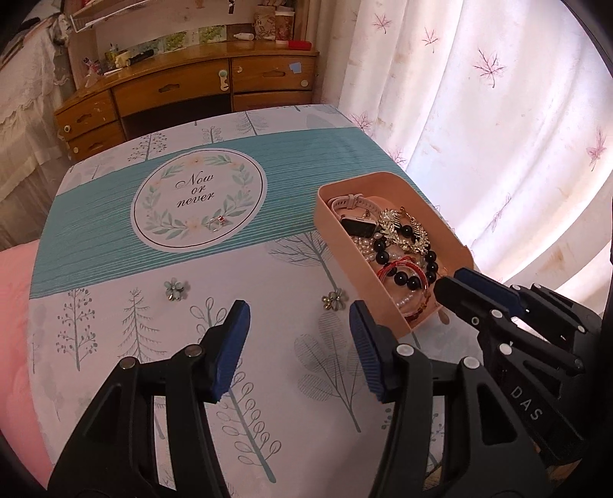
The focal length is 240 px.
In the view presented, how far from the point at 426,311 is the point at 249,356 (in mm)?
184

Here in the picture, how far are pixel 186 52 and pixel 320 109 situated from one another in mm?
875

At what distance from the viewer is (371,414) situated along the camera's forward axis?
0.167 metres

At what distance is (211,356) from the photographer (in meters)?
0.073

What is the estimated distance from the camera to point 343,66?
60.0 centimetres

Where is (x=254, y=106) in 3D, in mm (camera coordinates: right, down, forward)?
(-194, -564, 869)

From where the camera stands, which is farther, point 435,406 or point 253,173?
point 253,173

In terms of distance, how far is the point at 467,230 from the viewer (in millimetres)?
416

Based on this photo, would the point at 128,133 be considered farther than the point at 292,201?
Yes

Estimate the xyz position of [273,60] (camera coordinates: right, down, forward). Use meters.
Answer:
(-0.102, -0.695, 0.715)

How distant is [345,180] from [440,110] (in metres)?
0.272

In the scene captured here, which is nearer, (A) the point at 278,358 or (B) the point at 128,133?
(A) the point at 278,358

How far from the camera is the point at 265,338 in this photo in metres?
0.205

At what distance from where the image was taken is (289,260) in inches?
10.08

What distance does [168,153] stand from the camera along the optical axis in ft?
1.169

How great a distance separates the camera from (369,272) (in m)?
0.204

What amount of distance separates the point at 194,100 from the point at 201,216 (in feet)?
2.556

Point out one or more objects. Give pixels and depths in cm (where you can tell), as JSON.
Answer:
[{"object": "ring", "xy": [218, 221]}, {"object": "pink tray", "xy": [329, 226], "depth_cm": 25.0}, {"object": "wooden desk", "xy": [192, 88], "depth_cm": 71.3}, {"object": "table", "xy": [115, 344], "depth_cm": 17.4}]
